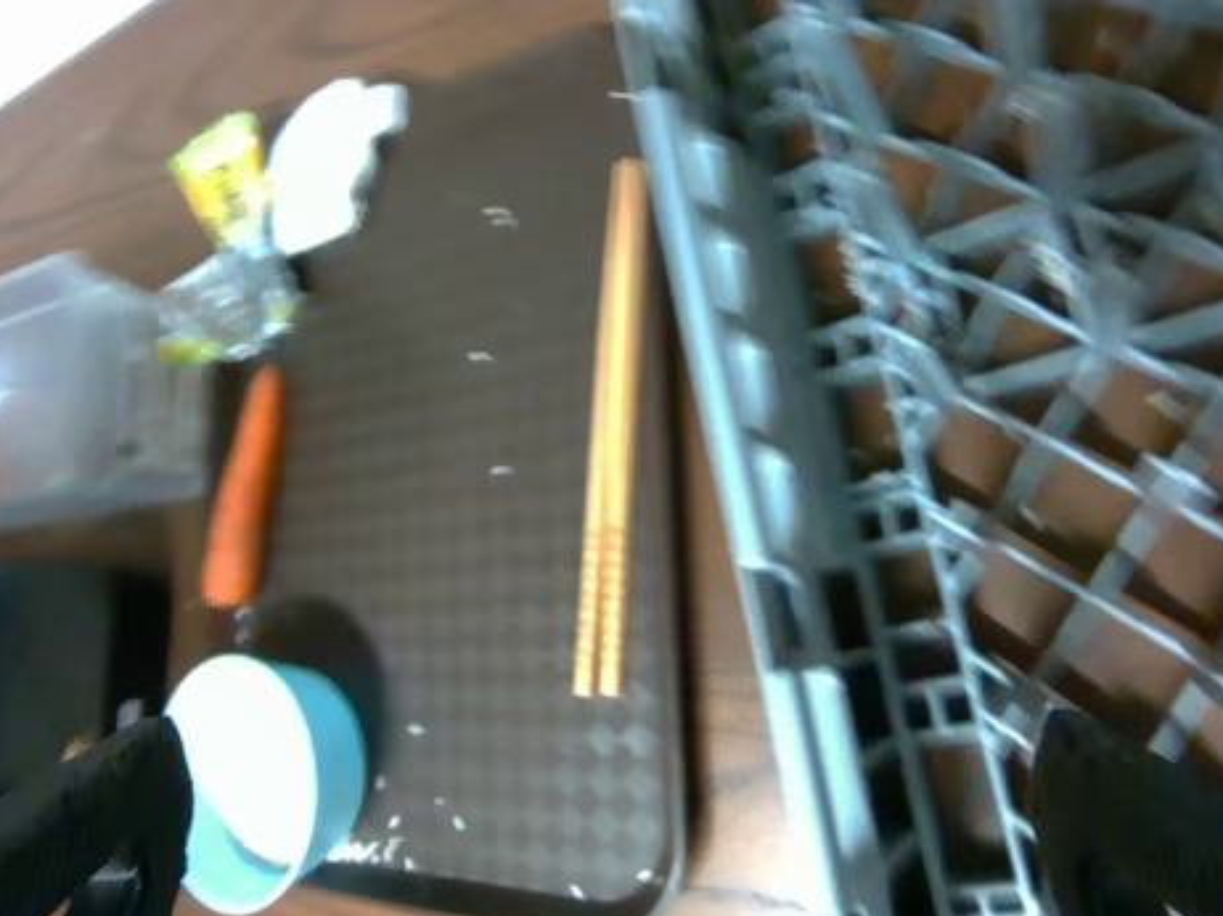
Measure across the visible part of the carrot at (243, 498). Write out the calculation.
True size: about 13.6 cm
Endpoints: (227, 606), (264, 365)
Size in pixels = sqrt((264 - 227)^2 + (606 - 365)^2) = 244 px
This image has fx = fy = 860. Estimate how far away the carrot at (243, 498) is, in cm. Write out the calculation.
Distance from the camera = focal length * true size / size in pixels = 860 * 13.6 / 244 = 47.9 cm
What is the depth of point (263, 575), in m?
0.488
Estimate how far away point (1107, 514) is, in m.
0.286
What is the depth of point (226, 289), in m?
0.496
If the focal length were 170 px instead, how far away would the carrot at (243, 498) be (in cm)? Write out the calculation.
Distance from the camera = focal length * true size / size in pixels = 170 * 13.6 / 244 = 9.5 cm
